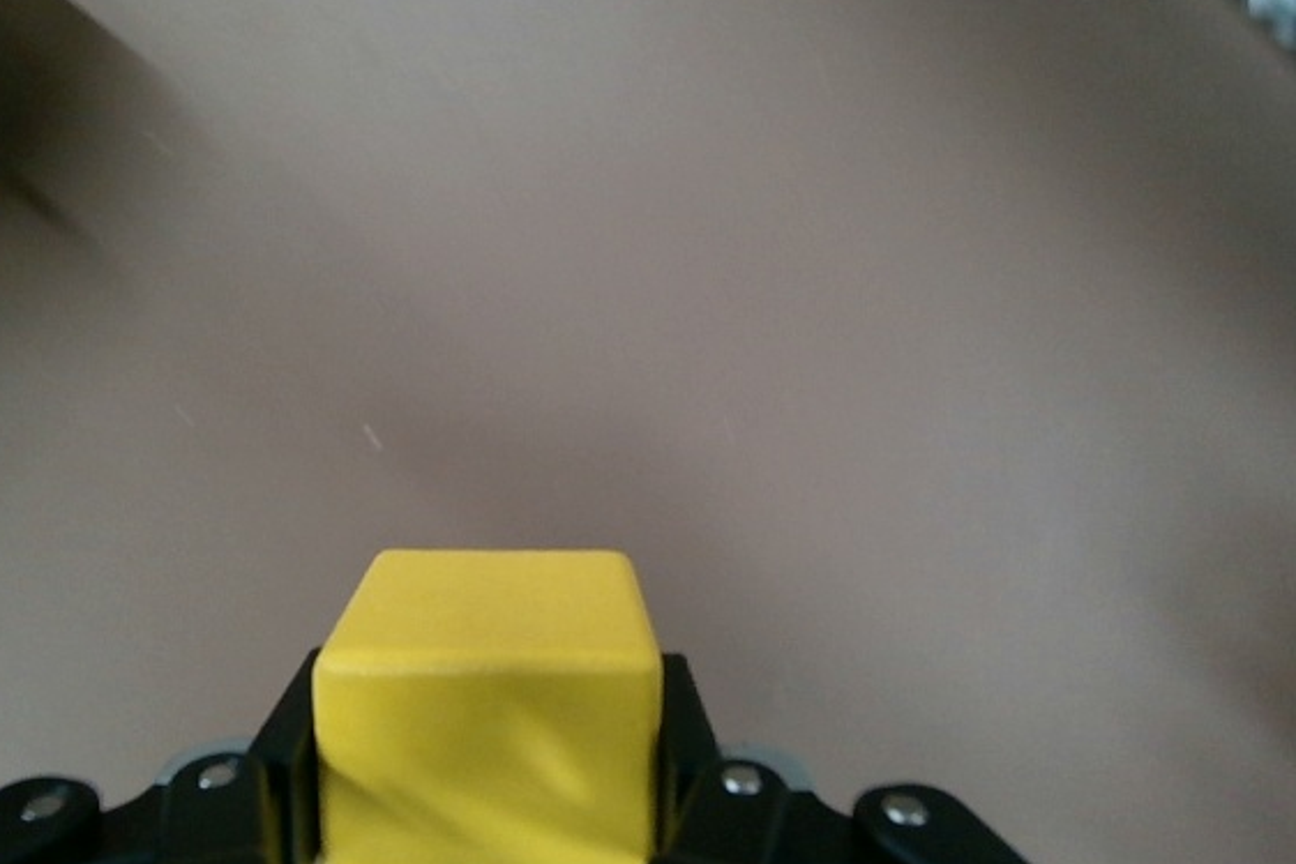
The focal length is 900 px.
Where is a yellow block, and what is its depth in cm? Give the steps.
Pixel: (483, 678)
Edge pixels: (317, 738), (656, 738)
Span in pixels = 656 - 317 = 339 px
True span ≈ 4.9 cm
Depth = focal length × true span / span in pixels = 900 × 4.9 / 339 = 13.0 cm
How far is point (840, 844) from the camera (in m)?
0.109
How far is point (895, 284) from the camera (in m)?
0.464
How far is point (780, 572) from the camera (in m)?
0.489
